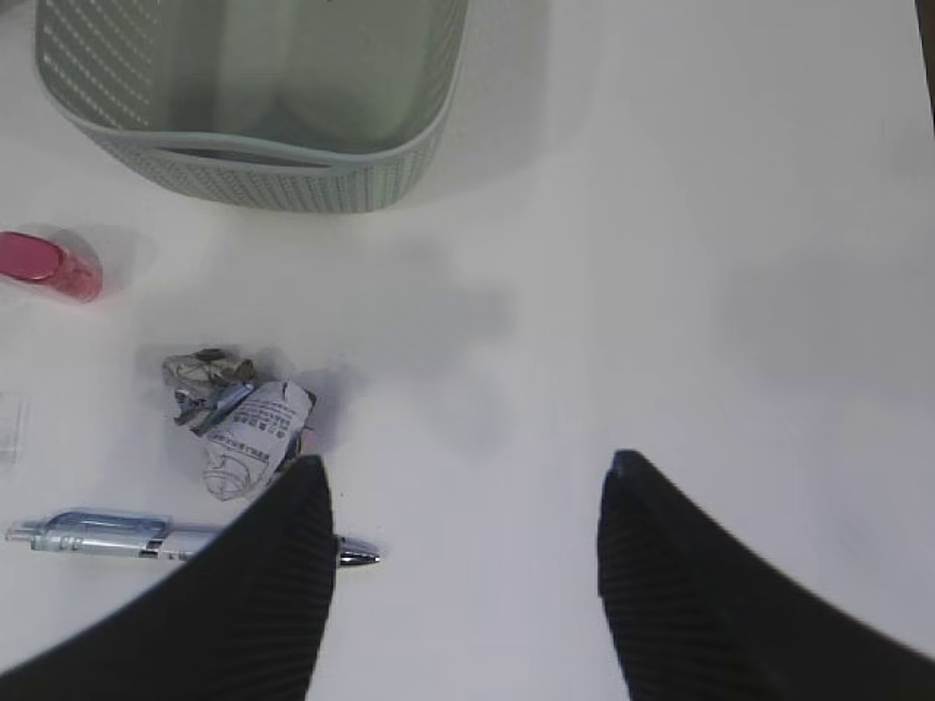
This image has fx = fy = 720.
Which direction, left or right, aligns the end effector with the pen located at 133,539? The answer is left.
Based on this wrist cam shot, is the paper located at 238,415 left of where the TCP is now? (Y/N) Y
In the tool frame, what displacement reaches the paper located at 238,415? The gripper should go 9.0 centimeters to the left, 8.3 centimeters down and 15.5 centimeters forward.
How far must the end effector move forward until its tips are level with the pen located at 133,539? The pen located at 133,539 is 13.5 centimeters ahead.
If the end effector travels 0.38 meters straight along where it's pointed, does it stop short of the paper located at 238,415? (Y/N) N
